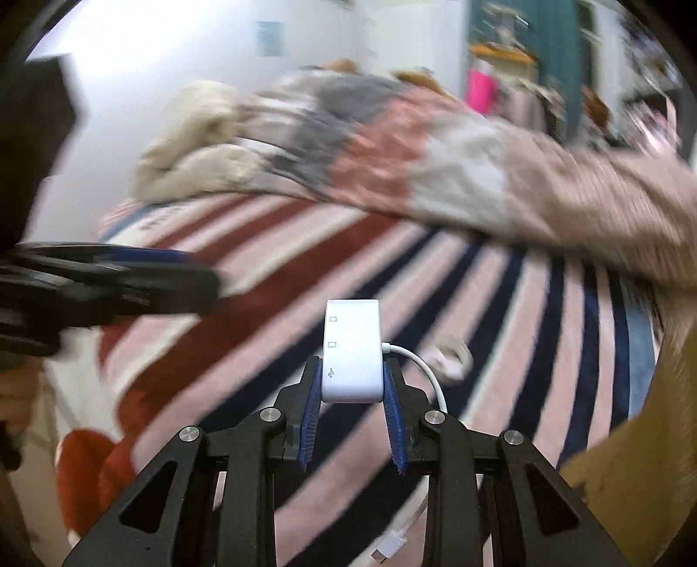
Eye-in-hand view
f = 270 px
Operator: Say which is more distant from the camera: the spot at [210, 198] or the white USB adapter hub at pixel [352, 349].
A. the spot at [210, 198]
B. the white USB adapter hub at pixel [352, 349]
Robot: A
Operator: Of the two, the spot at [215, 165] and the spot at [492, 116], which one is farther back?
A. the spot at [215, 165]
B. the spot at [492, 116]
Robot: B
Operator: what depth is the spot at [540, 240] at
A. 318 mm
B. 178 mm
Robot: A
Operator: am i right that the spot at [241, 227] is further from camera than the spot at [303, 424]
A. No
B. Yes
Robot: B
